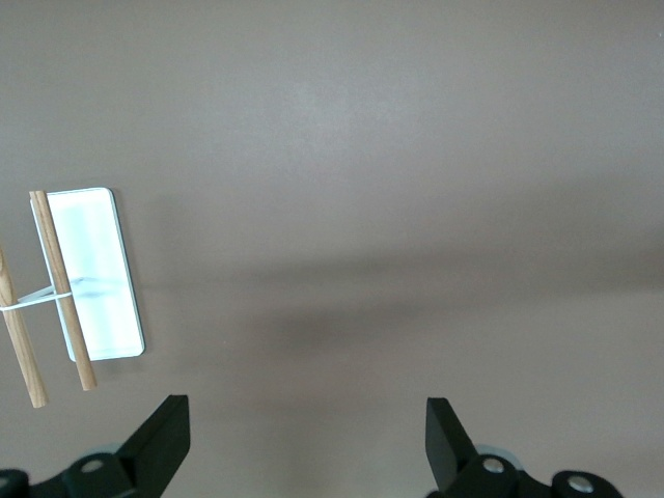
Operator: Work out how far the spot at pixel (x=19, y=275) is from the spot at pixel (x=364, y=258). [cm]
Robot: 48.1 cm
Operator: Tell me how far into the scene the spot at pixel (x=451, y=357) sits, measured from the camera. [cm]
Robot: 58.4 cm
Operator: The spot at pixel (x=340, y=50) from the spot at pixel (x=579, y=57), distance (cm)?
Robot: 30.3 cm
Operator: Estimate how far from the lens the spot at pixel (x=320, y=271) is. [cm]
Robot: 55.7 cm
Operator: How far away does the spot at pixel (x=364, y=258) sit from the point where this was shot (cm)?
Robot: 55.4 cm
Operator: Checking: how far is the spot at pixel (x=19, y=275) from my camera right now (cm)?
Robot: 55.5 cm
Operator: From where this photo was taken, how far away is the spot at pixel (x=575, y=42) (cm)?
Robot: 50.2 cm
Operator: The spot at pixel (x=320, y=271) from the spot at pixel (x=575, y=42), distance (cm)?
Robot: 43.9 cm
